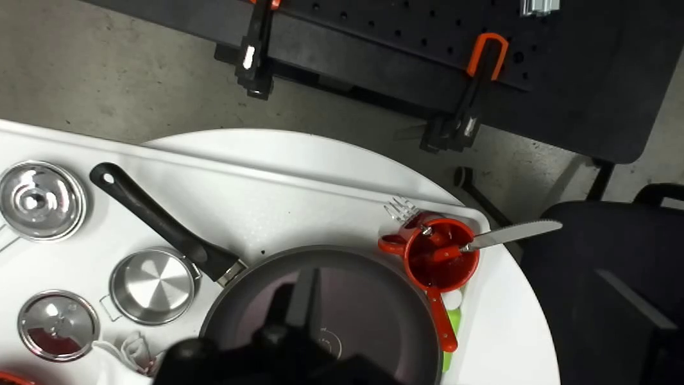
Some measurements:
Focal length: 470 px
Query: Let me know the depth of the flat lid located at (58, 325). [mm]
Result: 600 mm
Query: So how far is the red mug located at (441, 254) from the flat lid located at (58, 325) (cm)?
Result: 49.2 cm
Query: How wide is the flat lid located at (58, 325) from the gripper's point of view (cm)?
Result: 9.7 cm
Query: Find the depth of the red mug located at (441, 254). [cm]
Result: 57.5 cm
